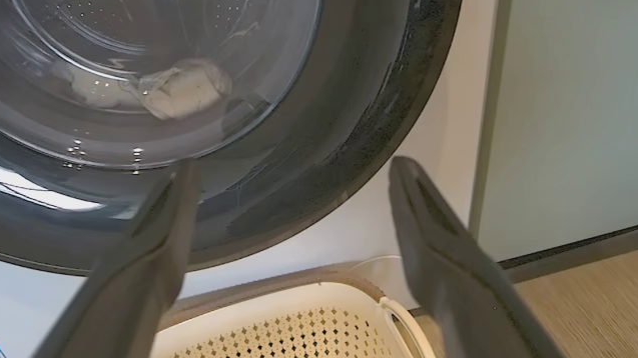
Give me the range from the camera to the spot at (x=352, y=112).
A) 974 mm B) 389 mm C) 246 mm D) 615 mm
B)
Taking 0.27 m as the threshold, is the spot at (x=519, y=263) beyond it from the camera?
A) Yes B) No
A)
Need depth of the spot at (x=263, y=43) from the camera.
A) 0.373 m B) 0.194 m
A)
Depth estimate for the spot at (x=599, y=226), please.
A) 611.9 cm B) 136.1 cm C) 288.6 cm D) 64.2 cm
D)
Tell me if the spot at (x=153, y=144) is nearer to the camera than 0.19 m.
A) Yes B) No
B)
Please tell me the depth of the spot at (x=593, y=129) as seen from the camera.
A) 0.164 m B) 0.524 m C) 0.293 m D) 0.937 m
B)
